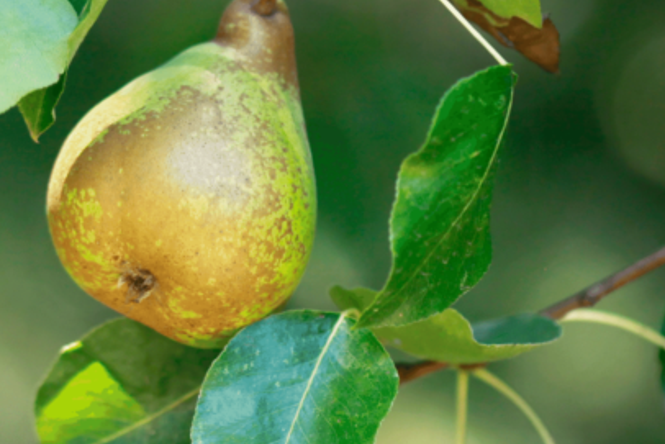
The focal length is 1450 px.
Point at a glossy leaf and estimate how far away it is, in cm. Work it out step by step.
Pixel: (447, 202)
Opposite edges: (403, 323), (492, 67)
Size in pixels = √((492 − 403)² + (323 − 67)²) = 271 px
True size ≈ 6.0 cm
Distance = focal length × true size ÷ size in pixels = 1450 × 6.0 ÷ 271 = 32.1 cm
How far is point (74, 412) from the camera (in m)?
0.396
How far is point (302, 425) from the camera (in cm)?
33.4
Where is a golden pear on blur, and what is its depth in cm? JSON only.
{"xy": [192, 187], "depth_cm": 33.8}
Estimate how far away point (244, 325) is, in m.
0.355
